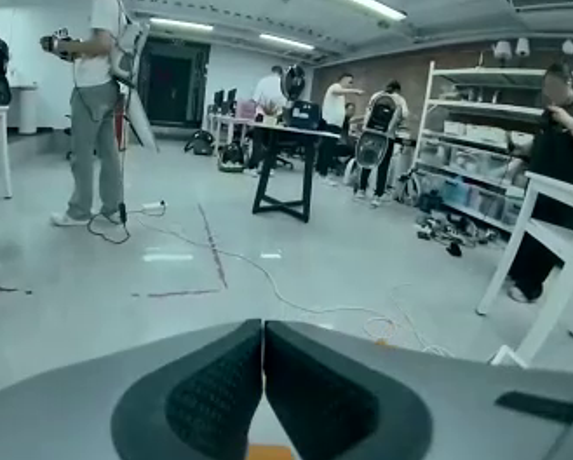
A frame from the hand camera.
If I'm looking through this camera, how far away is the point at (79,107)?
116cm.
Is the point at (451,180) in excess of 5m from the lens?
Nope.
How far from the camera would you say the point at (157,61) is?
433cm or so.
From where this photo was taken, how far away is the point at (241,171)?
371cm from the camera.
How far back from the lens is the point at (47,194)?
It's 180cm away.
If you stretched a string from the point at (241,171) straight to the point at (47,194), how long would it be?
roughly 248cm
